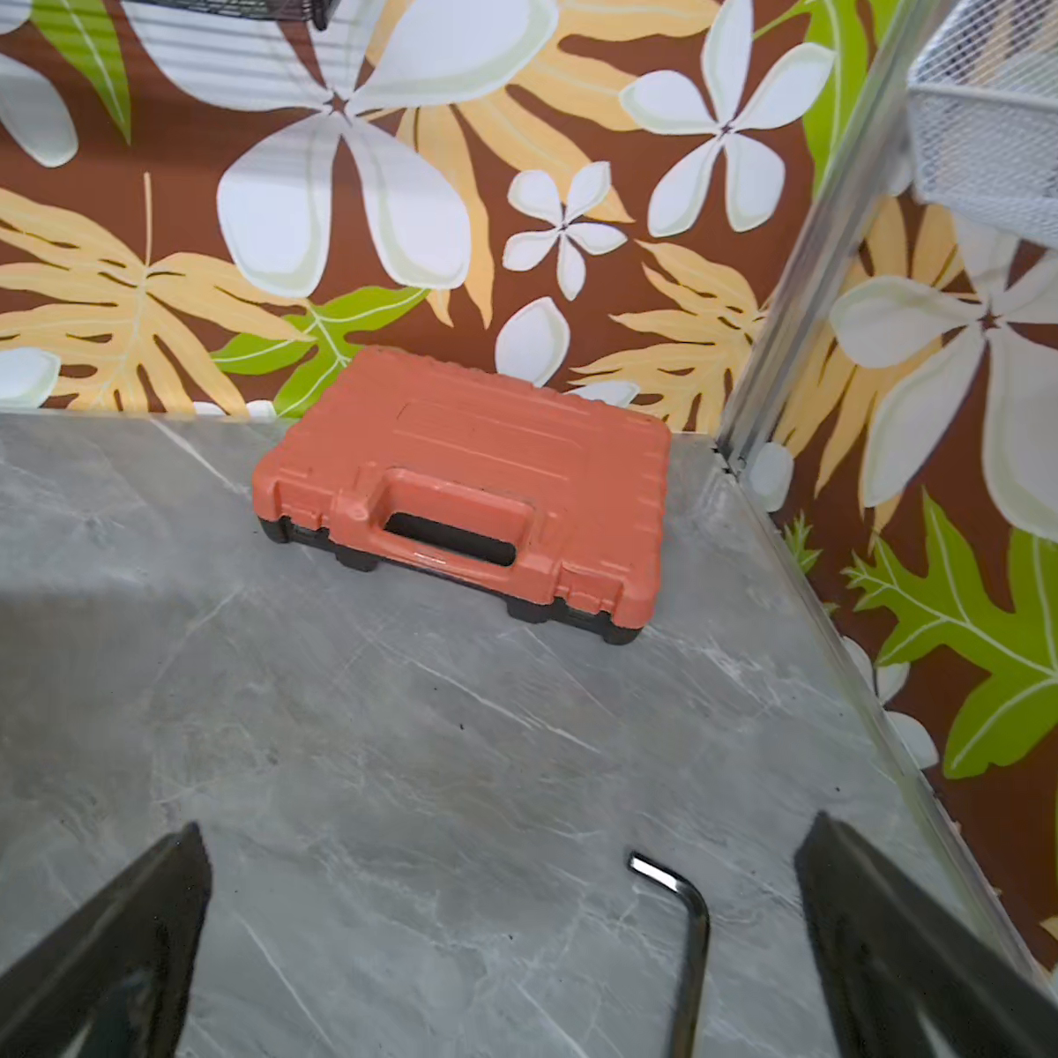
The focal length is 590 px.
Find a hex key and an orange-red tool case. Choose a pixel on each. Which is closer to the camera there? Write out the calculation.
Hex key: at (689, 1001), depth: about 25.8 cm
Orange-red tool case: at (483, 479), depth: about 39.6 cm
Compare the depths: 25.8 < 39.6
Closer: hex key
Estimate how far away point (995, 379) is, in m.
0.352
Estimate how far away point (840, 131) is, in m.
0.438
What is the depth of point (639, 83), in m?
0.406
